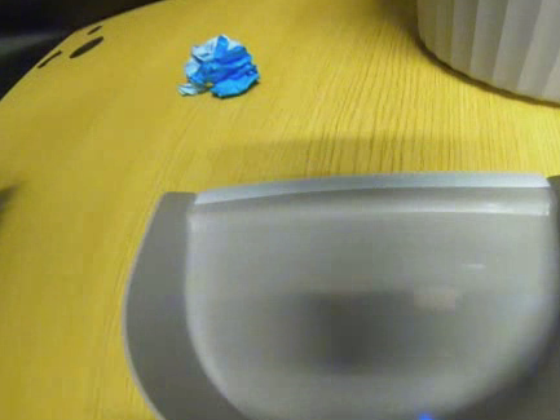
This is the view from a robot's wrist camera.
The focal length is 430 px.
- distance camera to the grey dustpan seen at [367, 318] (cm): 15.6
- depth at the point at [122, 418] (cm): 16.4
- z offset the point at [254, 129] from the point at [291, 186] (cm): 6.4
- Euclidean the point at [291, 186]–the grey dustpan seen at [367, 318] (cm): 7.4
